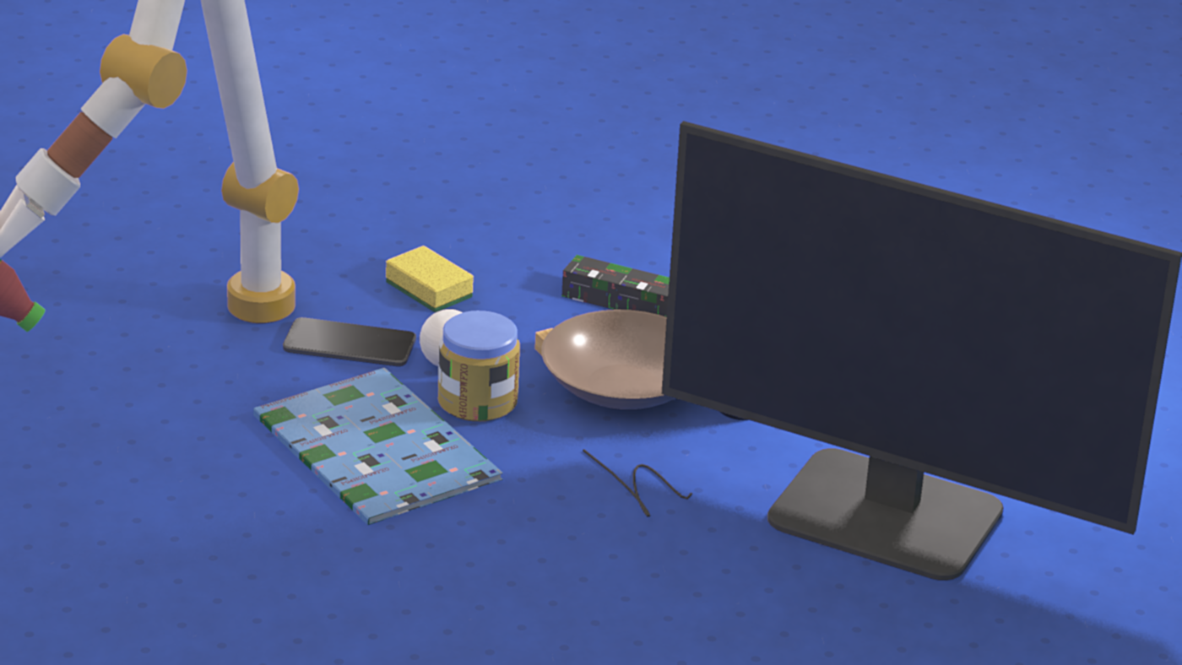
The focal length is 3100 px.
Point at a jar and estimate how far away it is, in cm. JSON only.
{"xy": [479, 366], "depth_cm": 338.6}
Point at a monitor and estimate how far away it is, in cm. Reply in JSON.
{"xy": [913, 348], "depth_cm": 318.8}
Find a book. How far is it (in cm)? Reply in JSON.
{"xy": [377, 446], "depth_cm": 336.2}
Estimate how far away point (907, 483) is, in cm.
328.2
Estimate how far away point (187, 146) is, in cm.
395.0
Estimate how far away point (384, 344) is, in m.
3.544
